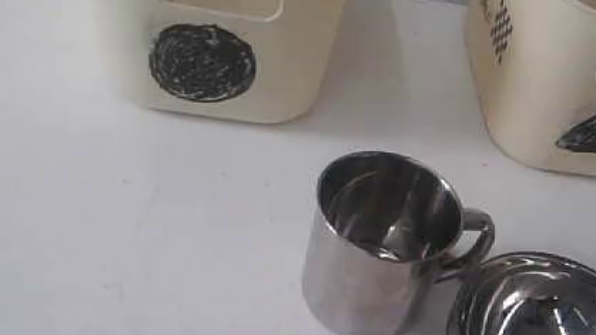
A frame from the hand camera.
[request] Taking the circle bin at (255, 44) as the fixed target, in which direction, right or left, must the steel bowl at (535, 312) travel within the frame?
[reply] left
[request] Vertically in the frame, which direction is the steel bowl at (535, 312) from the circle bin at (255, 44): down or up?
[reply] down
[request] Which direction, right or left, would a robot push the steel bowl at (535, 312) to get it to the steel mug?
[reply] left
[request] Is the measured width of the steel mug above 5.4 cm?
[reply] Yes.
